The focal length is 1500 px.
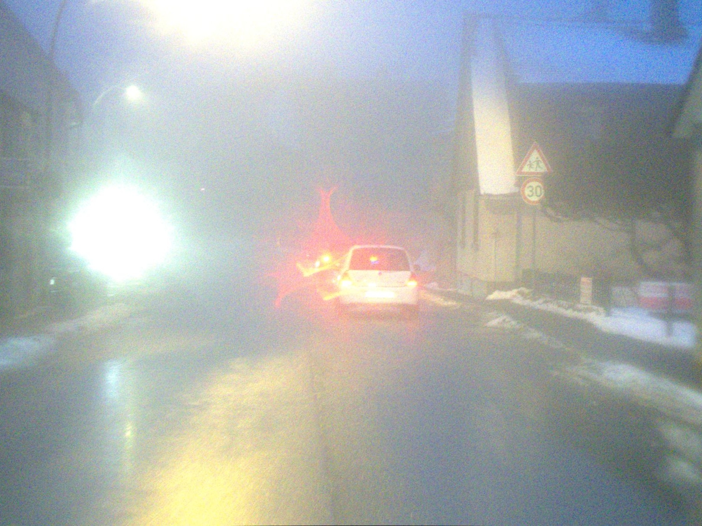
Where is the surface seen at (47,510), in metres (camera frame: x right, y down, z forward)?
(-1.66, 1.35, 8.26)

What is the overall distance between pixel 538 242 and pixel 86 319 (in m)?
11.7

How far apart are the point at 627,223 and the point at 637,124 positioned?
2.10m

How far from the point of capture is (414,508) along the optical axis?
8529mm

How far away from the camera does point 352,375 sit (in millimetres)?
16412

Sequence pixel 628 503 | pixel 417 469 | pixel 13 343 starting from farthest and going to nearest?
1. pixel 13 343
2. pixel 417 469
3. pixel 628 503

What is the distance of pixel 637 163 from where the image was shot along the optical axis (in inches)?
1142

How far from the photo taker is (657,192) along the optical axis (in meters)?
28.9

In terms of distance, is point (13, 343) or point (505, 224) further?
point (505, 224)

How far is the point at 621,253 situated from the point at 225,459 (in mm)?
27028

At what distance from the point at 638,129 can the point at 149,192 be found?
1792cm

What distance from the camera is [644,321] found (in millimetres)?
26656

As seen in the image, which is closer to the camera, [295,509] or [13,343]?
[295,509]

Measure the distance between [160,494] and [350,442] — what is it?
9.45 ft

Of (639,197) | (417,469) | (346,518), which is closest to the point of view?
(346,518)

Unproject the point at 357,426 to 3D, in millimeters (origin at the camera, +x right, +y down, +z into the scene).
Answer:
(55, 1331, 12290)

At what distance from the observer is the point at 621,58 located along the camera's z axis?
37.4 meters

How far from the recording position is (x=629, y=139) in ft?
97.4

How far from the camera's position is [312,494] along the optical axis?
9.09 metres

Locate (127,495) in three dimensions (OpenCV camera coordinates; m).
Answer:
(-1.30, 1.34, 8.72)

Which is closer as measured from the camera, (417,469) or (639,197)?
(417,469)

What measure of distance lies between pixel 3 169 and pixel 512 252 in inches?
590

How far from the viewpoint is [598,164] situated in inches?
1287
